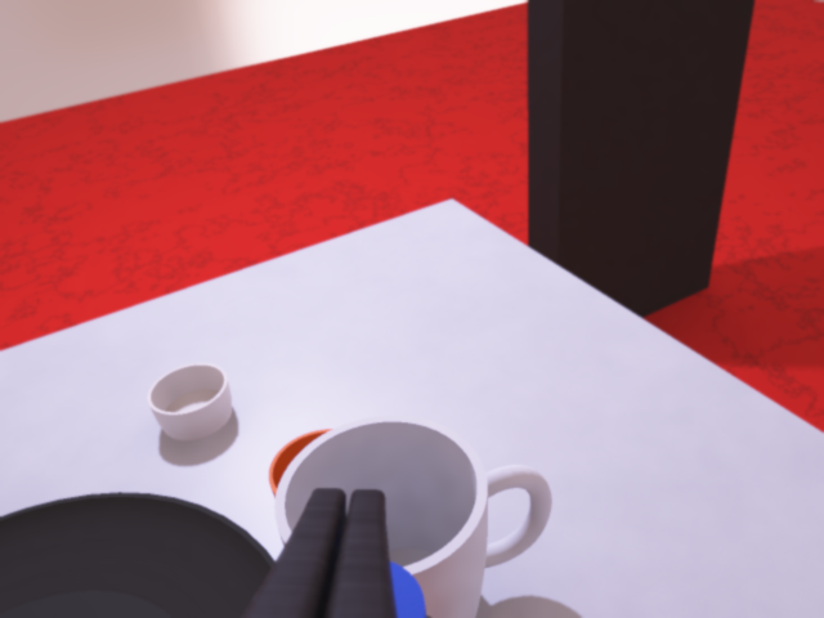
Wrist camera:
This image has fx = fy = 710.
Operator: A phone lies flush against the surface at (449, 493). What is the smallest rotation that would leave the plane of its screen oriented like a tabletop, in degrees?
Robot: 85 degrees.
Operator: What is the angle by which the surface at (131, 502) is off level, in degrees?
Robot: 38 degrees.
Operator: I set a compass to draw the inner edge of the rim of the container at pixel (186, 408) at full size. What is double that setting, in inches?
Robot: 1.8 inches.
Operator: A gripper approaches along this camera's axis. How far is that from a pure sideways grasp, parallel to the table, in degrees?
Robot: 34 degrees.
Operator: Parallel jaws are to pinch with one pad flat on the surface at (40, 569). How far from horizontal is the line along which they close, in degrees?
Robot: 72 degrees.
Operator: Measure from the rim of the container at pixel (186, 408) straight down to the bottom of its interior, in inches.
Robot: 0.8 inches.
